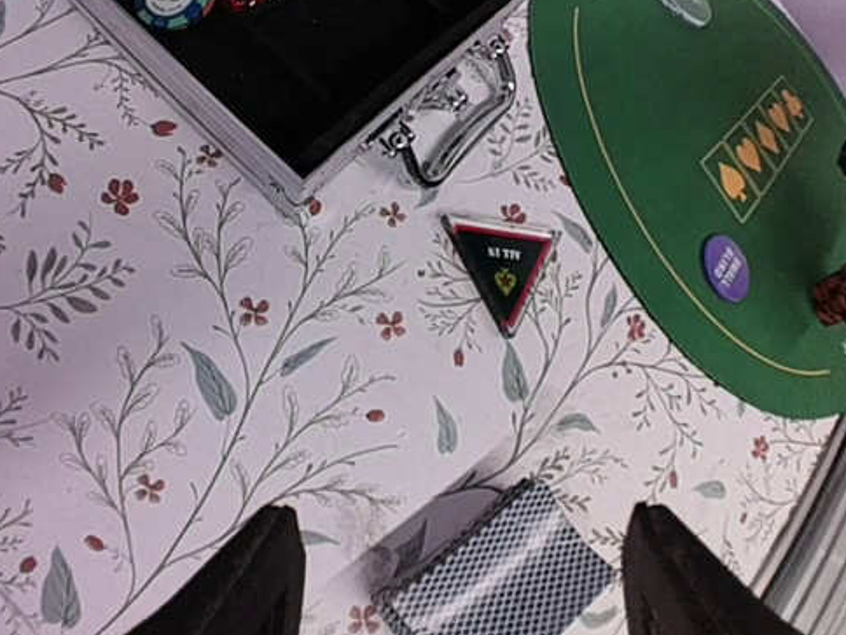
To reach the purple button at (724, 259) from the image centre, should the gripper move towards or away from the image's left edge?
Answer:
away from
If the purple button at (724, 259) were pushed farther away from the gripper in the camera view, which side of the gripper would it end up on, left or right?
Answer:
right
